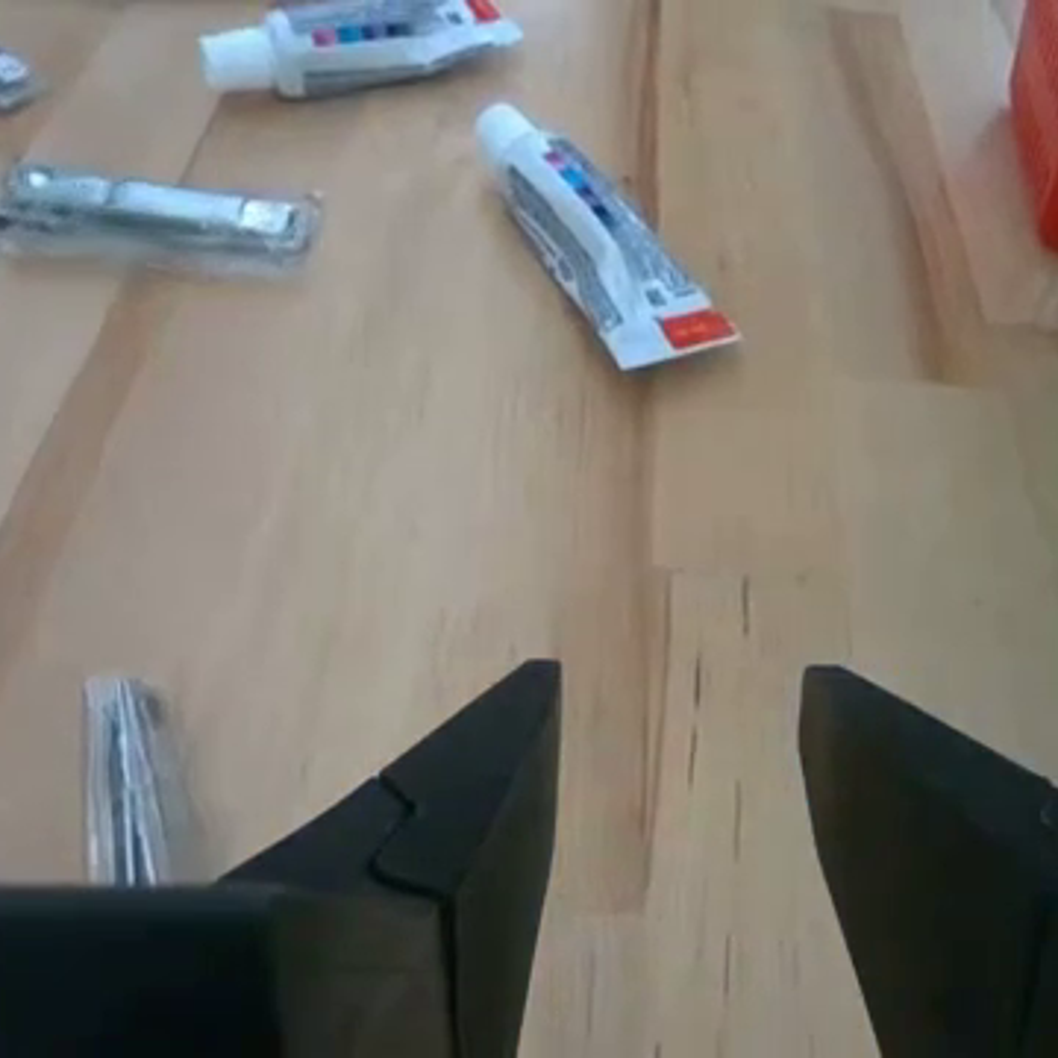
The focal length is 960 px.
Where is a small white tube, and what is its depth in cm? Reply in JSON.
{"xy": [648, 307], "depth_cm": 23.8}
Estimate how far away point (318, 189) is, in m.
0.274
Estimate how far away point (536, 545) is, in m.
0.209
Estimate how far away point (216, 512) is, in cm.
20.7
